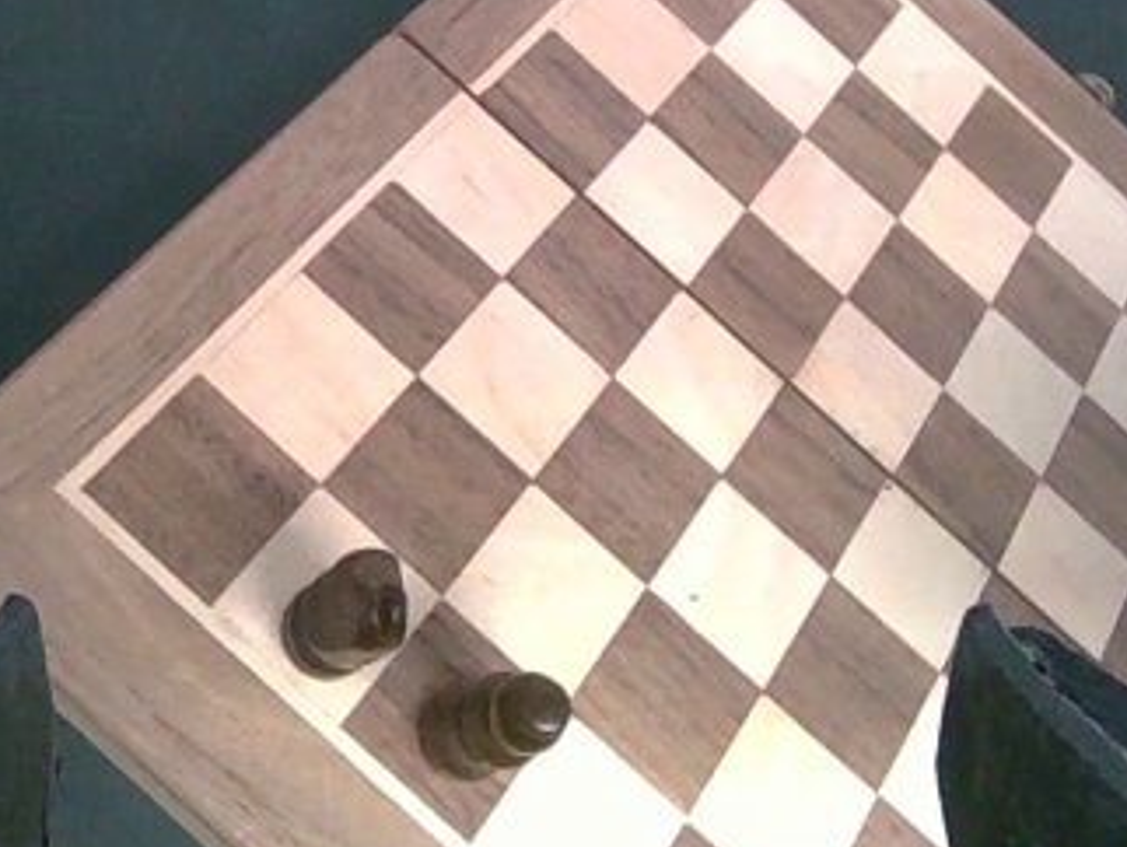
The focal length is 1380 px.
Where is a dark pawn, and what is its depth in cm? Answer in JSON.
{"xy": [344, 617], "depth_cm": 21.4}
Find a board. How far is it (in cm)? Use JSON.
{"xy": [712, 299], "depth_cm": 30.2}
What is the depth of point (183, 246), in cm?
26.4
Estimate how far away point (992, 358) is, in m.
0.324
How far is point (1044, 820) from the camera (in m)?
0.078
